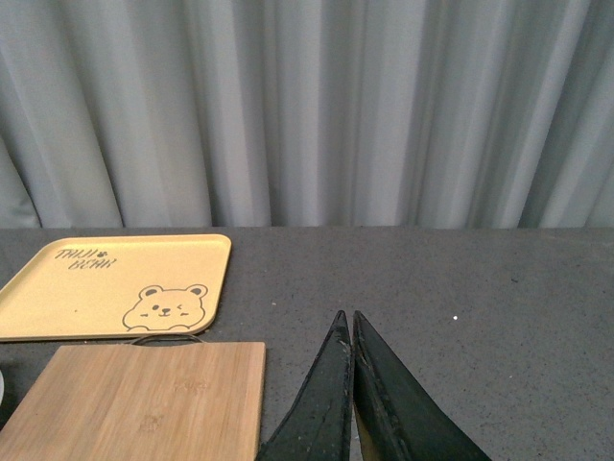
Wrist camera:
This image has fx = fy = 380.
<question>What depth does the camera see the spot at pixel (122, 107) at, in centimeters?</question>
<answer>It's about 59.0 cm away.</answer>
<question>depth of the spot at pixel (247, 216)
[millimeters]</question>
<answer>707 mm, roughly.</answer>
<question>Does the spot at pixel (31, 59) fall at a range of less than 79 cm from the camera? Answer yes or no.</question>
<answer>Yes.</answer>
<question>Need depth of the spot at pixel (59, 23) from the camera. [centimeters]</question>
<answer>I'd estimate 53.2 cm.</answer>
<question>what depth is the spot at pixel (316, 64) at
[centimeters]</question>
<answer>Estimated at 57.6 cm.</answer>
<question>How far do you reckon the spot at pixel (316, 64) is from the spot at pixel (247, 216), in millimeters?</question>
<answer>That's roughly 287 mm.</answer>
